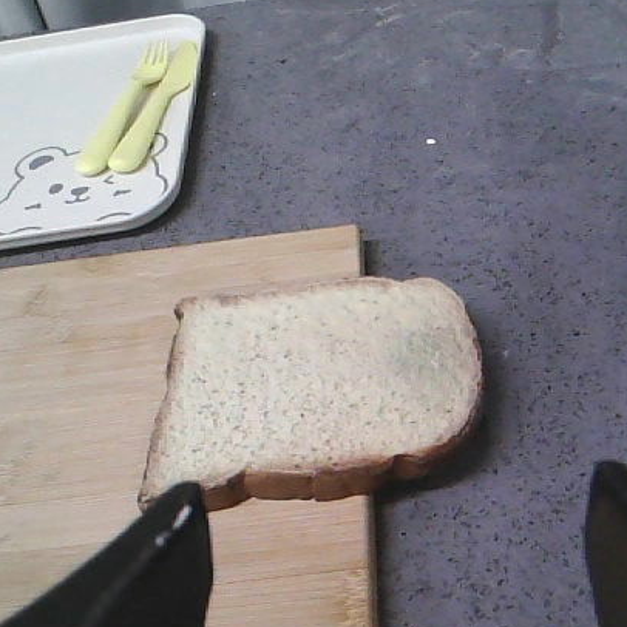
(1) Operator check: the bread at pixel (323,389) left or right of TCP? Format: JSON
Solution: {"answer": "left"}
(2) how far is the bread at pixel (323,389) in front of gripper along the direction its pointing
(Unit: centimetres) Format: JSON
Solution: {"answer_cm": 19.1}
